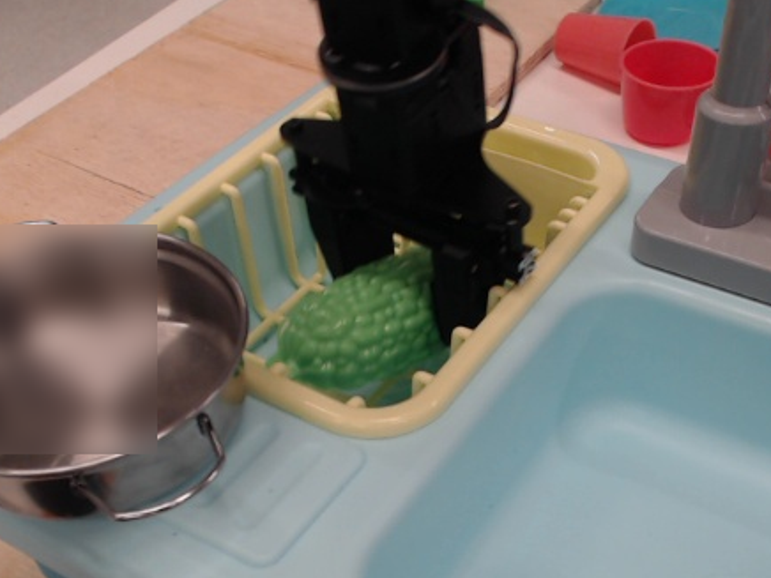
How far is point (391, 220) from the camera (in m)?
0.380
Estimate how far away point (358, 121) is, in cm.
34.1
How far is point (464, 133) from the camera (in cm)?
36.3
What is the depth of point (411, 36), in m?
0.310
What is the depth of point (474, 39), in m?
0.342
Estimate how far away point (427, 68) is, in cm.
31.6
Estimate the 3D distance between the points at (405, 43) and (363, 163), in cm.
5.4
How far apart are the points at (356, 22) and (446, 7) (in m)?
0.026
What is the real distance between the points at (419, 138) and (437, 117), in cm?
1.0
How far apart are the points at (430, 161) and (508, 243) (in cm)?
3.7
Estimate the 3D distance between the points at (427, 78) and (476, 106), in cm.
4.6
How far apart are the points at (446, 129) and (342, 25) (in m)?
0.053
